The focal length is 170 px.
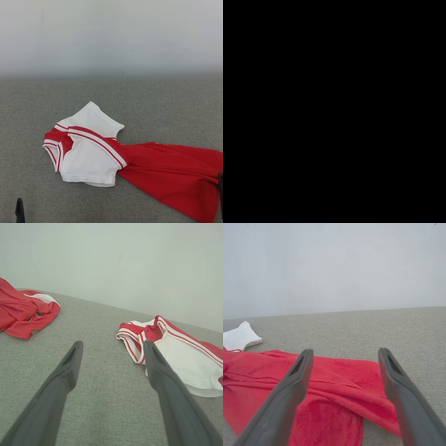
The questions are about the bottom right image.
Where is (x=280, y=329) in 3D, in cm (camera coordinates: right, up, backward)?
(-12.6, 1.1, -39.7)

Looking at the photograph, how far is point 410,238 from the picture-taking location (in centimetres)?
49.8

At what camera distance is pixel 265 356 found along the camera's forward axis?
22.7 centimetres

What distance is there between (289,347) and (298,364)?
0.23 m

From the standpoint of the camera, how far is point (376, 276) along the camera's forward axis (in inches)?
22.19

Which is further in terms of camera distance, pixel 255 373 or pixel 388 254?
pixel 388 254

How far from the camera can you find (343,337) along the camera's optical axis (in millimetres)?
327

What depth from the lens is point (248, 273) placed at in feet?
2.04

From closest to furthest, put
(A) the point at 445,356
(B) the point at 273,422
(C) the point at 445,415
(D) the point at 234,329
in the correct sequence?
(B) the point at 273,422
(C) the point at 445,415
(A) the point at 445,356
(D) the point at 234,329

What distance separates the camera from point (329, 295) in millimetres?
618

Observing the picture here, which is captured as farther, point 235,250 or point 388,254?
point 235,250

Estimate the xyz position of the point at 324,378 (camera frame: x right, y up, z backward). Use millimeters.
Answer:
(-12, -52, -189)

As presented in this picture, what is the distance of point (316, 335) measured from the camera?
348 mm

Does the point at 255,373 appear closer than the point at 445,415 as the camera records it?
No

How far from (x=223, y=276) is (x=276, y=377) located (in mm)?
604

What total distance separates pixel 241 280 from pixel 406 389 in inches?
27.99

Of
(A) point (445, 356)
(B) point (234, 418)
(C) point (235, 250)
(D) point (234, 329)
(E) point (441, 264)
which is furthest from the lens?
(C) point (235, 250)

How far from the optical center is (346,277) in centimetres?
58.0

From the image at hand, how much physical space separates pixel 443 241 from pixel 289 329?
1.727ft

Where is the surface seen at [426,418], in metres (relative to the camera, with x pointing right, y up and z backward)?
(0.035, -0.032, -0.057)

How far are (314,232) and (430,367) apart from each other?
51.4 centimetres

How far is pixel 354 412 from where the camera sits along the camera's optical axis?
17.1 cm

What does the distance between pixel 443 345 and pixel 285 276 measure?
0.54 m
